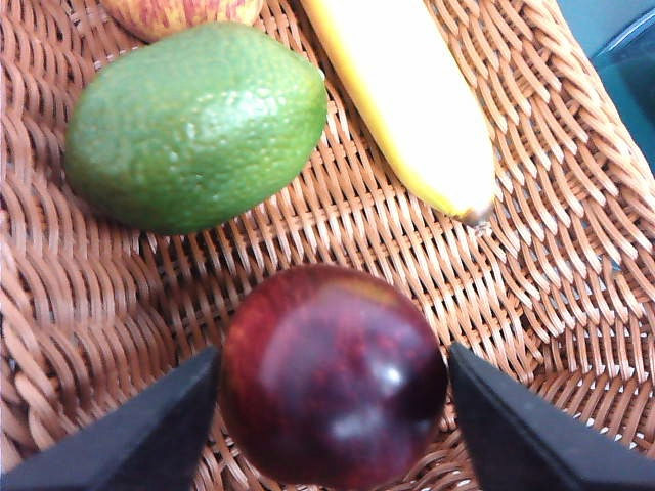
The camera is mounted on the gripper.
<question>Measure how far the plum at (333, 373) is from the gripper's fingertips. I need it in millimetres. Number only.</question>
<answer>15</answer>
